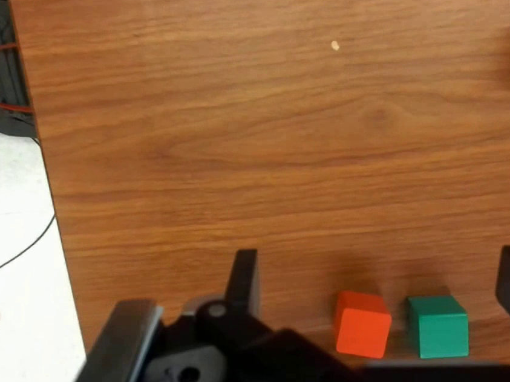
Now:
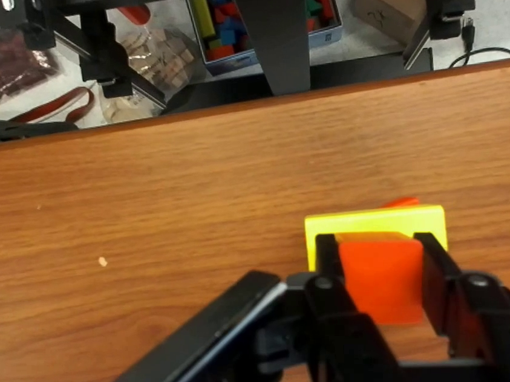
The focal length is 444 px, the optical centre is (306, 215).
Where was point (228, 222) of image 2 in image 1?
[462, 9]
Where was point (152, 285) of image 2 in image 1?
[382, 71]
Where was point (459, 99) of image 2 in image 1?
out of view
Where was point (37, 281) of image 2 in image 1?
[269, 63]
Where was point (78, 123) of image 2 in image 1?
out of view
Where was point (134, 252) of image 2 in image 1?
[366, 37]
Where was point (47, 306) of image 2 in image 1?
[278, 88]
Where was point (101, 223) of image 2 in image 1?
[335, 6]
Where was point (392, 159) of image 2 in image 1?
out of view
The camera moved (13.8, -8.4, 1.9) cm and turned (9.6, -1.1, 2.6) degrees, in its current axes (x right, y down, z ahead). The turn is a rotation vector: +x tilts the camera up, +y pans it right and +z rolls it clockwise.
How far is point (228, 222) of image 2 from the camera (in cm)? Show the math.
Match in image 1: (462, 9)
Lens distortion: small
Without the rotation = (462, 9) rotated by (-9.6, 1.1, -2.6) degrees = (454, 86)
Shift in x = 454 − 228 = 226 px
Pixels from centre = 454 − 306 = 148 px
Depth = (focal length × move right − pixels from centre × move ahead) / shift = (444 × 13.8 − 148 × 1.9) / 226 = (6127.2 − 281.2) / 226 = 5846 / 226 = 25.9 cm
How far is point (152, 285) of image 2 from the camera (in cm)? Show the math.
Match in image 1: (382, 71)
Lens distortion: small
Without the rotation = (382, 71) rotated by (-9.6, 1.1, -2.6) degrees = (383, 146)
Shift in x = 383 − 152 = 231 px
Pixels from centre = 383 − 306 = 77 px
Depth = (focal length × move right − pixels from centre × move ahead) / shift = (444 × 13.8 − 77 × 1.9) / 231 = (6127.2 − 146.3) / 231 = 5980.9 / 231 = 25.9 cm
